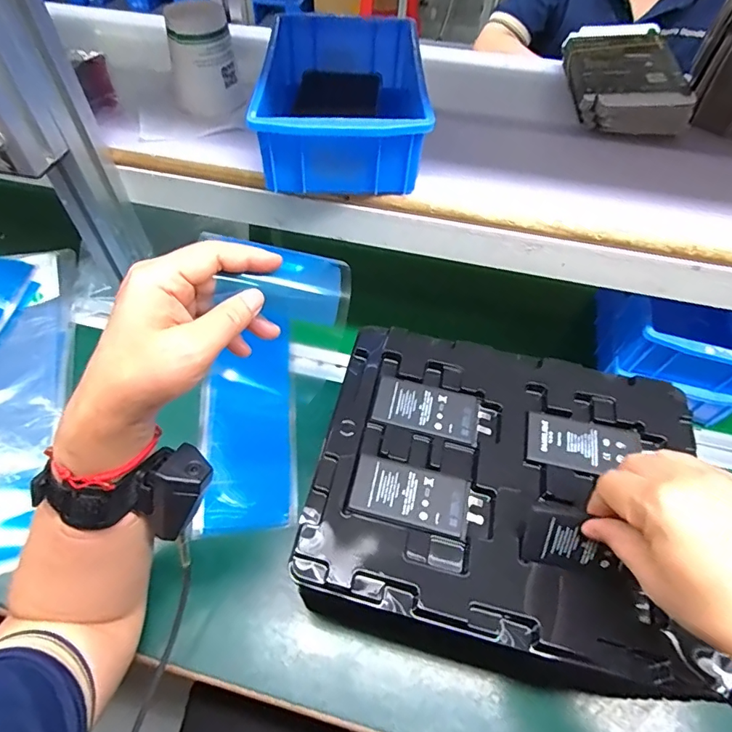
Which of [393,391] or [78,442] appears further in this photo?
[393,391]

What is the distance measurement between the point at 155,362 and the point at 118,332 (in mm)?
24

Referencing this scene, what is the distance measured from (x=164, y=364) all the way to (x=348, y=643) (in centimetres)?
29.0

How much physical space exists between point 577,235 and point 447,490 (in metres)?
0.220

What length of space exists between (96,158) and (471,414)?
38.5 cm

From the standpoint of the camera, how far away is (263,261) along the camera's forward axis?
27.6 centimetres

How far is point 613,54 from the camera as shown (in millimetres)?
454

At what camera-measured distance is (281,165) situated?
348 mm

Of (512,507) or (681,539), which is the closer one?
(681,539)

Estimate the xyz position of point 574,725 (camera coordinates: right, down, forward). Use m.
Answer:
(0.159, 0.277, 0.380)

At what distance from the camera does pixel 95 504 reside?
0.941 feet

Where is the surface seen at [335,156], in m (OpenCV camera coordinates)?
(-0.023, -0.158, 0.347)

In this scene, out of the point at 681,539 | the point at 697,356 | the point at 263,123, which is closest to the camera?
the point at 681,539

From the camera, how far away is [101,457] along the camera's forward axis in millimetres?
274

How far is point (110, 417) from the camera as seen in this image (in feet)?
0.835

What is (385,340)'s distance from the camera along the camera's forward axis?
418mm

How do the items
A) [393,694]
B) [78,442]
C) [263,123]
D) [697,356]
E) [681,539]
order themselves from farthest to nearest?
[697,356] > [393,694] > [263,123] > [78,442] > [681,539]

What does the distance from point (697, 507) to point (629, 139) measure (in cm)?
37.0

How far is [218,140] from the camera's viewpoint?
41.9 centimetres

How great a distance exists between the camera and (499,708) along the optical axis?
1.251 ft

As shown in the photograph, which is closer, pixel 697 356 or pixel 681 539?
pixel 681 539

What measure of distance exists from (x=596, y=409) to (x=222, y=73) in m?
0.440

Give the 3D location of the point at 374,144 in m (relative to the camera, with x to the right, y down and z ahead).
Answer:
(0.006, -0.162, 0.338)
